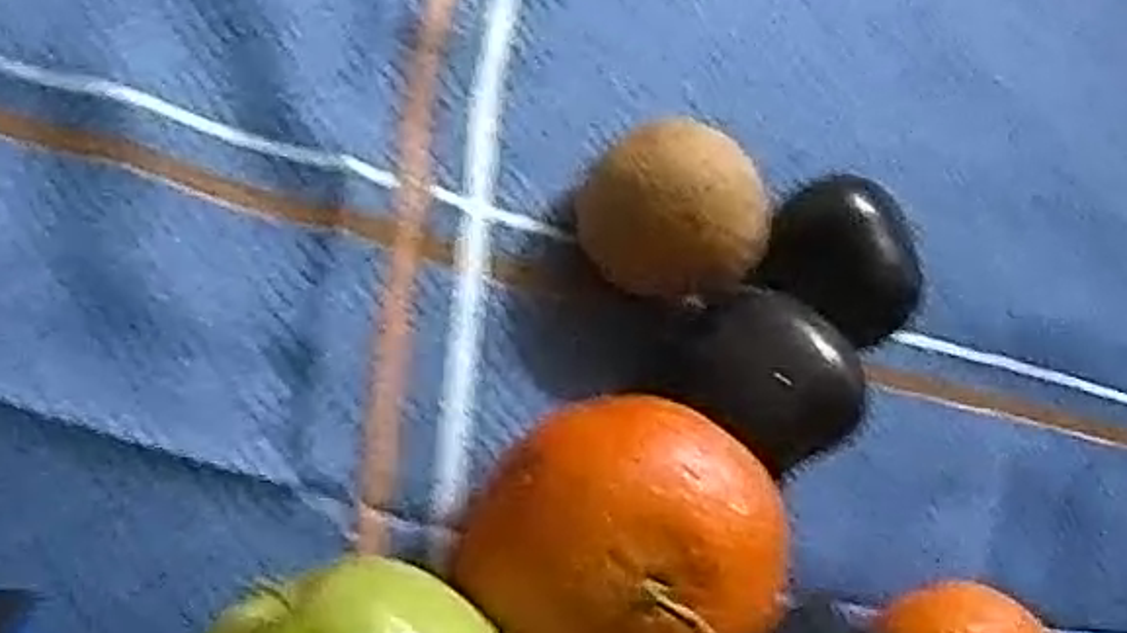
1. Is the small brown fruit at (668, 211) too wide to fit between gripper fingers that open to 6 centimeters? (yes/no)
No
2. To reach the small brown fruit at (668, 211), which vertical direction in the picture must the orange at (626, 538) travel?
up
